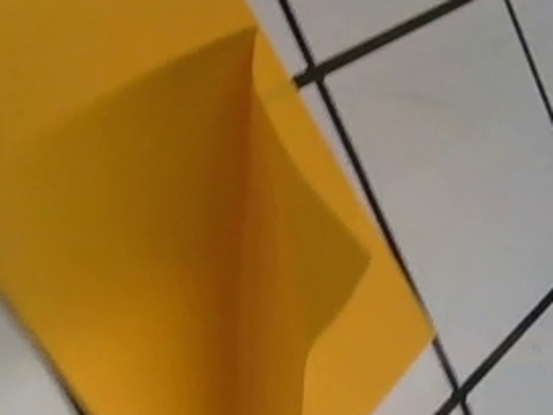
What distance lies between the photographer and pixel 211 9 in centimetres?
19.6

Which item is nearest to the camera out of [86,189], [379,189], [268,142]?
[86,189]

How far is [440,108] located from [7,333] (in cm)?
15.0

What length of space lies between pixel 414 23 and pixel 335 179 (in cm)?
6.3

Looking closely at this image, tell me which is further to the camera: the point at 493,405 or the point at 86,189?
the point at 493,405

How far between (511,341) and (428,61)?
9.0 centimetres

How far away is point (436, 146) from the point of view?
24.2cm

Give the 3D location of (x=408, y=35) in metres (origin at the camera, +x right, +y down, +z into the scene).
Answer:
(0.039, -0.051, 0.243)

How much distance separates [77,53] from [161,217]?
0.039 m

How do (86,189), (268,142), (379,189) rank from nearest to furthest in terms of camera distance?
(86,189)
(268,142)
(379,189)

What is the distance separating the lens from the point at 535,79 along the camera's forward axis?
28.3 cm

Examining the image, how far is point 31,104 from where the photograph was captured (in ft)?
0.531

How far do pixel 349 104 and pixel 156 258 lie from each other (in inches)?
3.01

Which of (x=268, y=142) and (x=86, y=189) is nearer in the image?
(x=86, y=189)

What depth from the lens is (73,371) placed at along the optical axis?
0.157 meters

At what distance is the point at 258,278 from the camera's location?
0.187 metres

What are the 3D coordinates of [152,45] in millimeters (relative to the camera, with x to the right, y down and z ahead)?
(-28, -36, 183)

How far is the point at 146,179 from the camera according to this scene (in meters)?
0.176

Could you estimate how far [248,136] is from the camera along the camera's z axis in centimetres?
19.6

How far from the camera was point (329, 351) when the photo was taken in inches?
7.91

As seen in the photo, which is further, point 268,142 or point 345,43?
point 345,43

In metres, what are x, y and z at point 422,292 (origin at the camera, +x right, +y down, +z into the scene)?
(0.041, 0.024, 0.227)

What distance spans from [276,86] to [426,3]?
0.072 m
